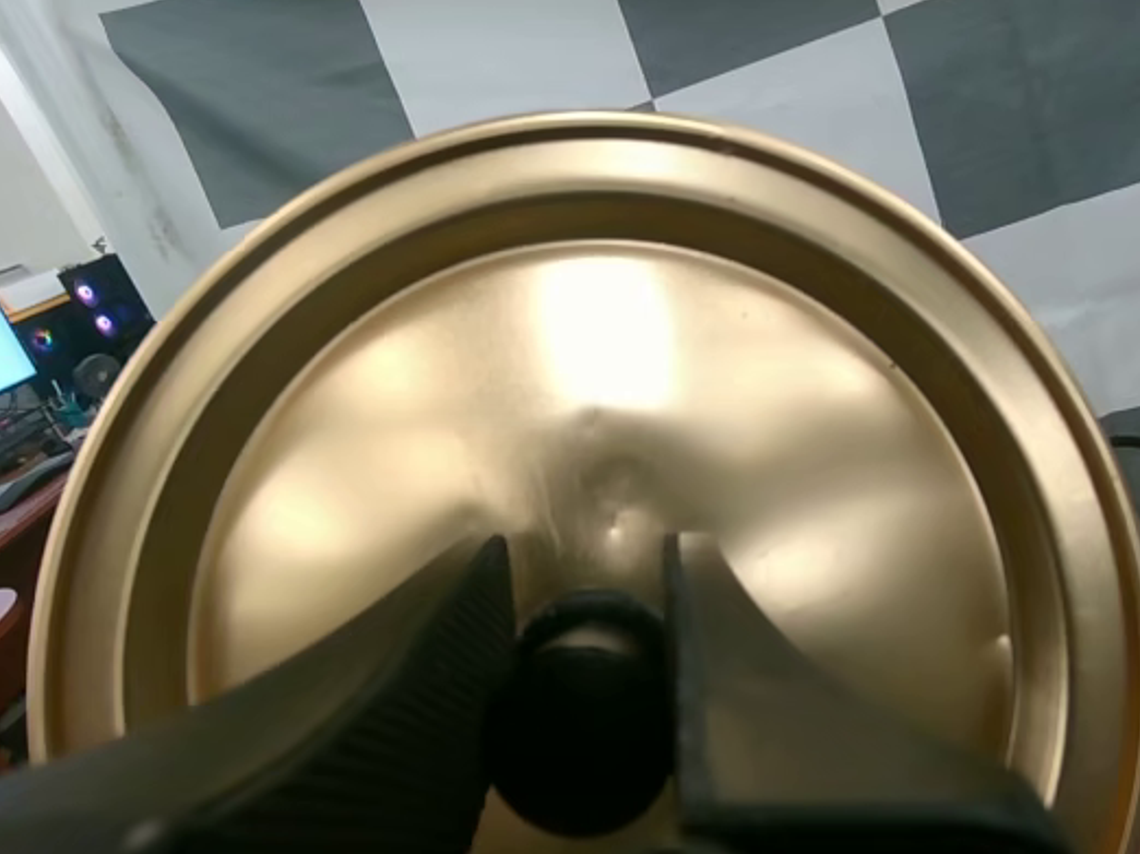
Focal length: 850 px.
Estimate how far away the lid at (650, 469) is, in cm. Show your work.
Real span ≈ 17.3 cm
Opposite edges: (105, 409), (1132, 522)
Span in the image = √((1132 - 105)² + (522 - 409)²) = 1033 px
Distance from the camera = focal length × real span / span in the image = 850 × 17.3 / 1033 = 14.2 cm
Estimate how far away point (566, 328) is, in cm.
15.2
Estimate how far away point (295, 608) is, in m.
0.147
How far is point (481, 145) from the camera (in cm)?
15.0
